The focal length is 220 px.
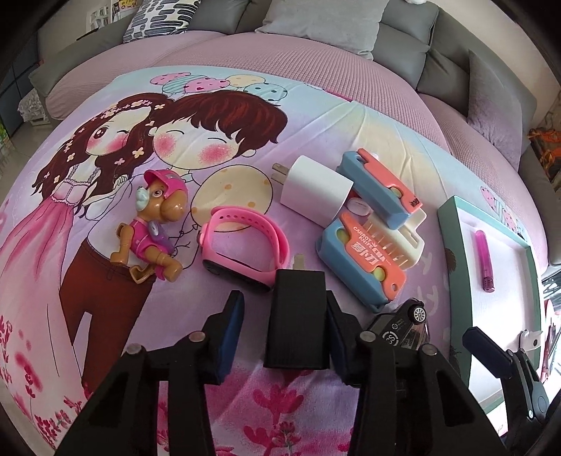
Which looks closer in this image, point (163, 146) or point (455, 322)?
point (455, 322)

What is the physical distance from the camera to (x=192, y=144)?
0.17 meters

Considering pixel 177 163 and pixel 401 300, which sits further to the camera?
pixel 177 163

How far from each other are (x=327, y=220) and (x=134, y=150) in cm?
19.5

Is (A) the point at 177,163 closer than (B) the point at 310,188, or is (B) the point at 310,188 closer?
(B) the point at 310,188

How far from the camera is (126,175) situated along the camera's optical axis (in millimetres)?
154

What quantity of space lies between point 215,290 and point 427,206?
0.23 meters

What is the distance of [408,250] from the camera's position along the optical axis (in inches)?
5.34

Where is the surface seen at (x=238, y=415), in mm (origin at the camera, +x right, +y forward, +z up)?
(-24, 95, -103)

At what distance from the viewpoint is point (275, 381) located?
0.11 metres

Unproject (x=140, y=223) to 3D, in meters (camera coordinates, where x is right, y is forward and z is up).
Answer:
(-0.089, 0.117, 0.011)

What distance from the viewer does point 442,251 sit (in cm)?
17.4

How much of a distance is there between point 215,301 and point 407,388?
11.5cm

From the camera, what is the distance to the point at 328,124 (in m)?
0.22

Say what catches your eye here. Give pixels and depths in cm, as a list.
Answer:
- white cube charger (316, 188): 13.5 cm
- pink outfit (154, 228): 11.4 cm
- black rectangular plug adapter (298, 319): 9.8 cm
- cartoon couple (196, 140): 17.7 cm
- pink rubber watch strap (245, 242): 14.8 cm
- small black toy car (403, 323): 11.1 cm

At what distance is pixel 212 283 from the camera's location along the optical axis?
13.1 cm

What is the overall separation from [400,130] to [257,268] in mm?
296

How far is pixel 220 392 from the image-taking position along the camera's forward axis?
101mm
